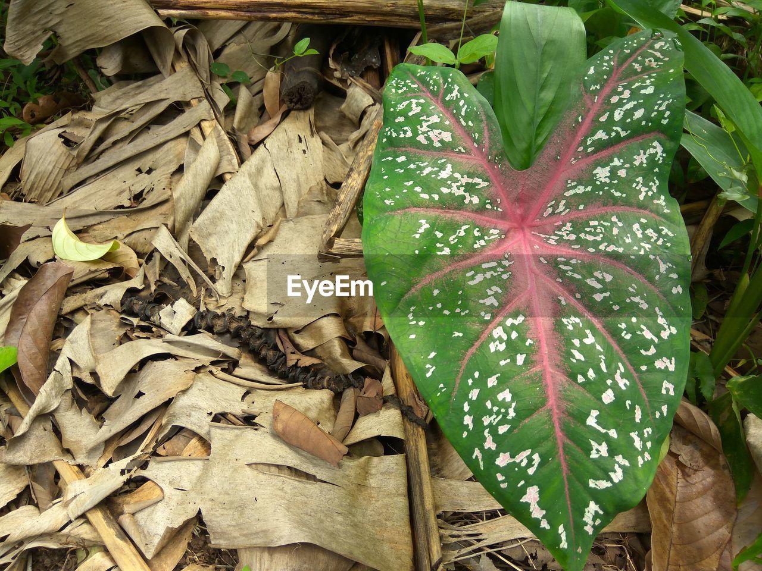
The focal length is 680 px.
Q: dist the green leaf at x=733, y=442 to the decayed leaf at x=305, y=434? A rough figure will do. Reply in plain English.
A: Approximately 24 cm.
Q: dist the wooden stick at x=351, y=191 to the small green leaf at x=77, y=245? A rough figure will do. Reply in plain English.
A: Approximately 19 cm.
Q: dist the spot at pixel x=555, y=311 to the broken bark piece at x=305, y=68? A rough figure will do. Reply in plain English.
A: Approximately 31 cm.
Q: dist the spot at pixel x=581, y=253 to the spot at pixel x=584, y=150? A rough figure will do. Reply in plain English.
A: Approximately 5 cm.
Q: What is the distance between the camera and the green leaf at x=733, y=442? A rough figure will do. Reply in plain English.
A: Around 38 cm.
Q: What's the distance to the wooden stick at x=351, y=191 from the camera position? A rough figure will do. Reply in plain English.
A: Depth: 44 cm.
Q: How far from the camera would you say the decayed leaf at x=305, y=434 is? A rough figure will do. Reply in plain English.
A: About 39 cm from the camera.
